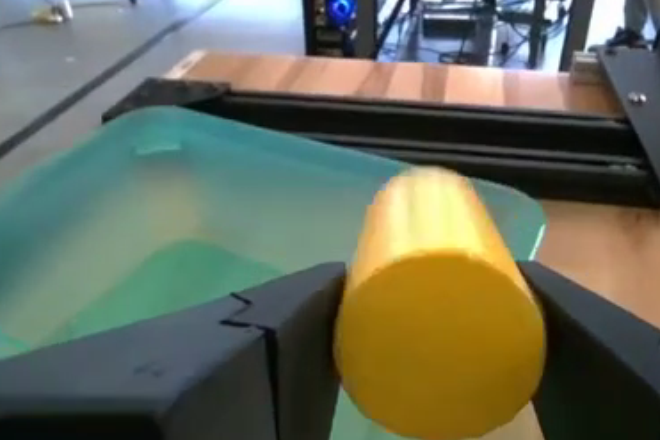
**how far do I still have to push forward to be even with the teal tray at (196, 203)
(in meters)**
0.150 m.

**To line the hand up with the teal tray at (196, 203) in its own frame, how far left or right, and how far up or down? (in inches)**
Left 3.7 in, down 1.6 in.

